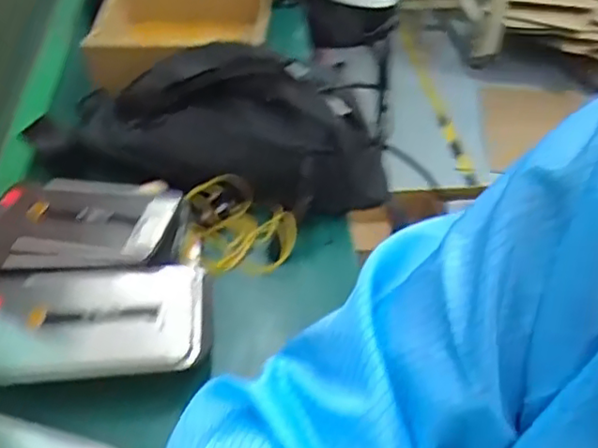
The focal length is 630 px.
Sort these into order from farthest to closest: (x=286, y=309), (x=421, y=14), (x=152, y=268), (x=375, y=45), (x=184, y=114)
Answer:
(x=421, y=14) > (x=375, y=45) > (x=184, y=114) > (x=286, y=309) > (x=152, y=268)

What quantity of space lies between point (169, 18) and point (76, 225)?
0.473m

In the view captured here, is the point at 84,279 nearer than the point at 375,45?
Yes

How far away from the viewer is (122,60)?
2.183 feet

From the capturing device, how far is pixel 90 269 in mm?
466

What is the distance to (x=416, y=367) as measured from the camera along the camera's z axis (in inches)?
11.63

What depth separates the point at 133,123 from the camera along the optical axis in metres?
0.624

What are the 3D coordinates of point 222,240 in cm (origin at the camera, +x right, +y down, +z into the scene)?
(-6.9, 1.5, 56.1)

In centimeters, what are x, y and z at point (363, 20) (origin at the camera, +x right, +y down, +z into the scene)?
(15.1, -47.6, 146.8)

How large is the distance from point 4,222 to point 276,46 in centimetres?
51.1

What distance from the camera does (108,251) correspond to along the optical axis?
46.8 centimetres

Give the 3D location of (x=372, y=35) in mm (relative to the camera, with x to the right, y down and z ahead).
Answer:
(177, -457, 1519)

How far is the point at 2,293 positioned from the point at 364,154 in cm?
31.9

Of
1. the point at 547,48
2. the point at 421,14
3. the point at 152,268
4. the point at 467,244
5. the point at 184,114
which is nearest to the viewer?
the point at 467,244

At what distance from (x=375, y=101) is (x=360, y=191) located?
1366mm

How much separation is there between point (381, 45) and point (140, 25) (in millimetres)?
826

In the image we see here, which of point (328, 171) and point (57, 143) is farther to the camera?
point (57, 143)

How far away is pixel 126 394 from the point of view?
0.437 meters

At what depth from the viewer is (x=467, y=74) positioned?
225.5 centimetres

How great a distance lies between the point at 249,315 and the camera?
1.683 ft

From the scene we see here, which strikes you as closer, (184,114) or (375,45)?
(184,114)

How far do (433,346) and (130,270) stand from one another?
0.251 m

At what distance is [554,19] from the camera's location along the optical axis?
218.1 centimetres
